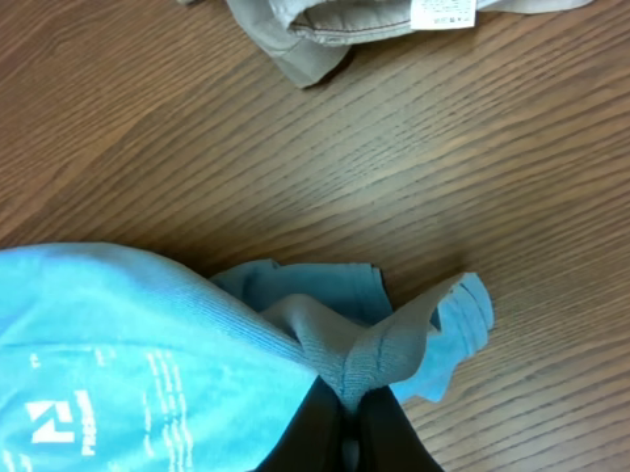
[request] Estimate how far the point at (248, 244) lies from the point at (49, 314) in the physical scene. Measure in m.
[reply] 0.157 metres
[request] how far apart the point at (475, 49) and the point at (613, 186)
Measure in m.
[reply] 0.126 metres
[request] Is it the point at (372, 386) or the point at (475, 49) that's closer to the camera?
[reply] the point at (372, 386)
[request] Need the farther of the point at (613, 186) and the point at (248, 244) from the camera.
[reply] the point at (248, 244)
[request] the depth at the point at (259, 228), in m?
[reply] 0.323 metres
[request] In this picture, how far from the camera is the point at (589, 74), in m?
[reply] 0.253 metres
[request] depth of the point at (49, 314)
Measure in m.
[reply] 0.333 metres
